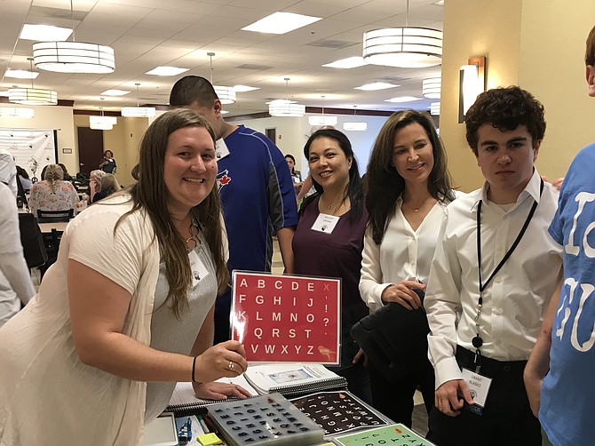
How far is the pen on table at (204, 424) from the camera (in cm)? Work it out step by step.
Opposite edges: (200, 414), (208, 433)
Physical size ≈ 5.7 cm
Size in pixels = √((208 - 200)² + (433 - 414)²) = 21 px
Focal length ≈ 550 px
Distance from the camera = focal length · physical size / size in pixels = 550 · 5.7 / 21 = 149.3 cm
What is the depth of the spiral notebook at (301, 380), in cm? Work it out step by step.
Opposite edges: (246, 380), (346, 380)
Physical size ≈ 33.8 cm
Size in pixels = 346 - 246 = 100 px
Distance from the camera = focal length · physical size / size in pixels = 550 · 33.8 / 100 = 185.9 cm
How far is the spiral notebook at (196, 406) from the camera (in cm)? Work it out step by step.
Opposite edges: (168, 404), (258, 394)
Physical size ≈ 29.1 cm
Size in pixels = √((258 - 168)² + (404 - 394)²) = 91 px
Distance from the camera = focal length · physical size / size in pixels = 550 · 29.1 / 91 = 175.9 cm
